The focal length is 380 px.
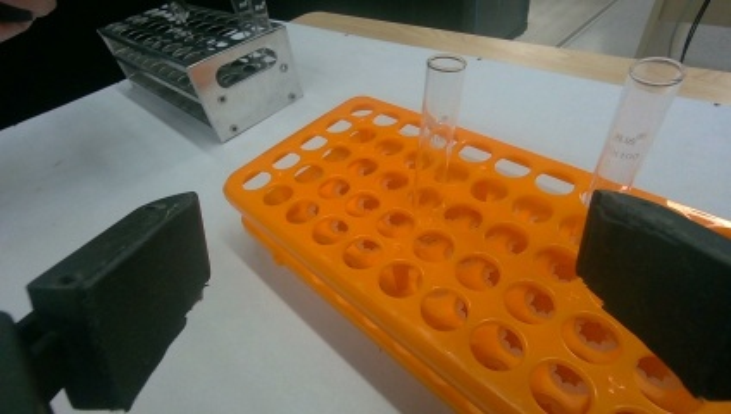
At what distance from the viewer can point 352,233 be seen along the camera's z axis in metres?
0.178

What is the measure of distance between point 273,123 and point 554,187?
262mm

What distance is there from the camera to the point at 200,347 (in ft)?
0.661

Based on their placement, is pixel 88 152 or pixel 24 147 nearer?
pixel 88 152

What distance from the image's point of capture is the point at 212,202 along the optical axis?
0.948ft

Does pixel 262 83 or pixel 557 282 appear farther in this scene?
pixel 262 83

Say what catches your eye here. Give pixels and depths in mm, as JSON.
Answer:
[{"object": "orange rack", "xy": [481, 285], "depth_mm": 152}, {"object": "tube", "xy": [633, 130], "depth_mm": 129}]

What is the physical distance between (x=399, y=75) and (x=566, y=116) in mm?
172

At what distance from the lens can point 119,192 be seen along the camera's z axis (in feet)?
1.040

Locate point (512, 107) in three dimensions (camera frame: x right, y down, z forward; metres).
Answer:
(0.127, -0.085, 0.320)

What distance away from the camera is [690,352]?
2.46 inches

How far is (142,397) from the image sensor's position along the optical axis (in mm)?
187

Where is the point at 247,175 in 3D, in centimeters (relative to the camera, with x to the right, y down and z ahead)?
(-7.0, -1.9, 22.4)

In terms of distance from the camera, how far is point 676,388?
0.371 ft

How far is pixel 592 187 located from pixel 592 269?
107mm

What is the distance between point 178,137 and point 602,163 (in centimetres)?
36.1

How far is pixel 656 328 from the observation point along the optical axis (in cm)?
6.8

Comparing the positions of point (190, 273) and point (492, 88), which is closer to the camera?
point (190, 273)
